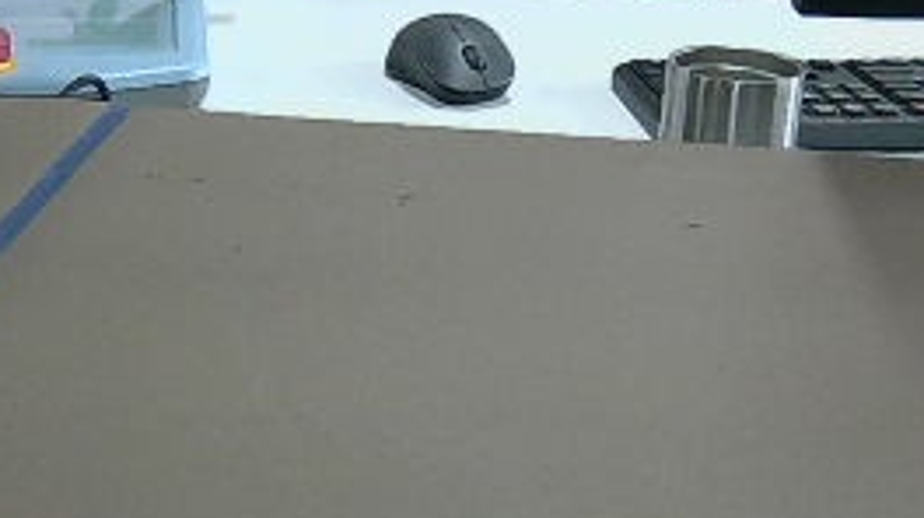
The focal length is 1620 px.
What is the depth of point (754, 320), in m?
0.489
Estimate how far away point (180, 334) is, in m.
0.460
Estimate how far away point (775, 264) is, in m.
0.530
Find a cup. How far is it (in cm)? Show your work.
Location: (733, 99)
Opposite edges: (666, 90), (799, 103)
Apparent size = sqrt((799 - 666)^2 + (103 - 90)^2) = 134 px
Actual size ≈ 5.4 cm
Depth = focal length * actual size / apparent size = 1620 * 5.4 / 134 = 65.3 cm
